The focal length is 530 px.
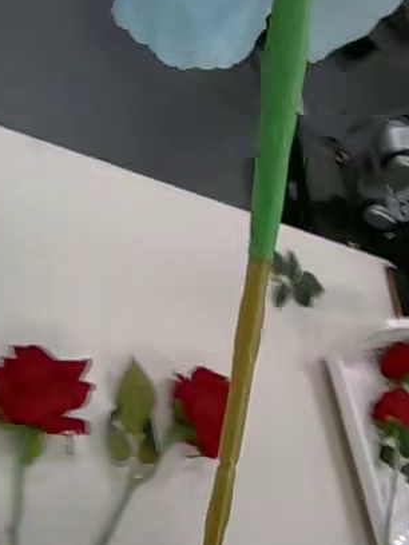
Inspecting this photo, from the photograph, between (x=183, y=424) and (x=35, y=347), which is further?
(x=183, y=424)

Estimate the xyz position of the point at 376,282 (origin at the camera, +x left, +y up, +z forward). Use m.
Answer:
(-0.349, -0.022, 1.078)

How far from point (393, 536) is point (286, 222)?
1688 mm

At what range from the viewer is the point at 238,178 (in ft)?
7.557

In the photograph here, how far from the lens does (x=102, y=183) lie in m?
0.608

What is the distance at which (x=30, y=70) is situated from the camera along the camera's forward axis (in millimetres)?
1664

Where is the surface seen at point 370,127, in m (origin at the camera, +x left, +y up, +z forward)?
(-1.105, 0.956, 3.621)

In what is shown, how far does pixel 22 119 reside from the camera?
62.05 inches

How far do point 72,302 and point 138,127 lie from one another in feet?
5.020

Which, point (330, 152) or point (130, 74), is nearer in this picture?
point (130, 74)

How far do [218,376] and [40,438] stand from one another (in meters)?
0.191

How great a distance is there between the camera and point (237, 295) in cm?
71.9

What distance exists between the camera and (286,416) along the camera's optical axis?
2.311 ft

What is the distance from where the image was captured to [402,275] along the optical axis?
3.794ft

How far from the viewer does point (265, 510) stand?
60.6 cm

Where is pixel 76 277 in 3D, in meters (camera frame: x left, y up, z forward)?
(0.130, -0.006, 0.533)

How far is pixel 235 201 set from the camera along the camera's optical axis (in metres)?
2.229

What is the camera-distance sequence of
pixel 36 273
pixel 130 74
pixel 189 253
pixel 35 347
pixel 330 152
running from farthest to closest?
pixel 330 152, pixel 130 74, pixel 189 253, pixel 36 273, pixel 35 347

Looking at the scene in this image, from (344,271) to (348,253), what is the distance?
2.16 inches

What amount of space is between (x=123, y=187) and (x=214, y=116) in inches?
70.58

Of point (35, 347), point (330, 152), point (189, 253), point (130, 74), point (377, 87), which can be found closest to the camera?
point (35, 347)

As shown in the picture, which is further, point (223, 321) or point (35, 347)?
point (223, 321)

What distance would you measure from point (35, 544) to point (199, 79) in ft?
7.273
